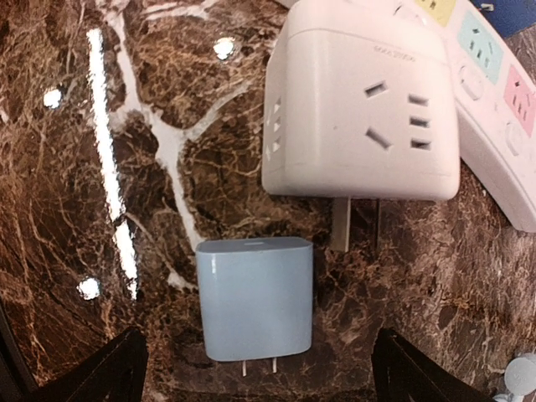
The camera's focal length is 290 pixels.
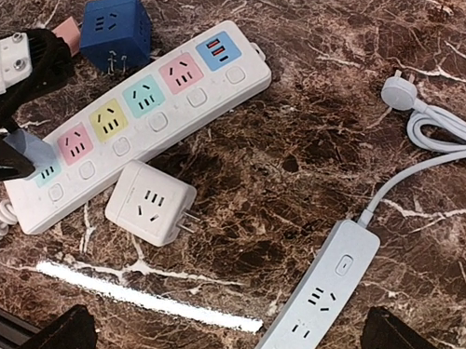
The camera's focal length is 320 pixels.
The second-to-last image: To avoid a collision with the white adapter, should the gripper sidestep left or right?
left

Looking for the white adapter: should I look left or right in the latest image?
left

